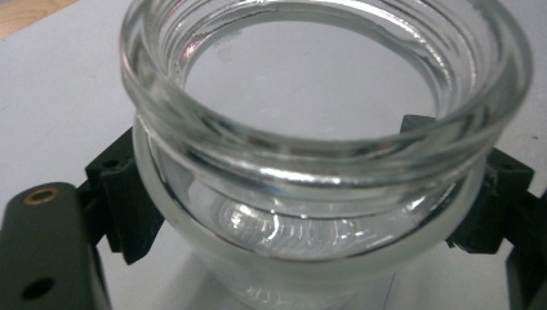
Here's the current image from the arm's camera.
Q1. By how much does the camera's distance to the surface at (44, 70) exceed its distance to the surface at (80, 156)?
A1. 0.040 metres

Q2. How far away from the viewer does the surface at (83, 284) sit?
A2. 0.047 metres

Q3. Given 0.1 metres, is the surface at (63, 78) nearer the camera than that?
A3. No

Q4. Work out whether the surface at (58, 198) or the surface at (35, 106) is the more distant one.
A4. The surface at (35, 106)

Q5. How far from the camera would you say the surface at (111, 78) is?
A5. 0.184 metres

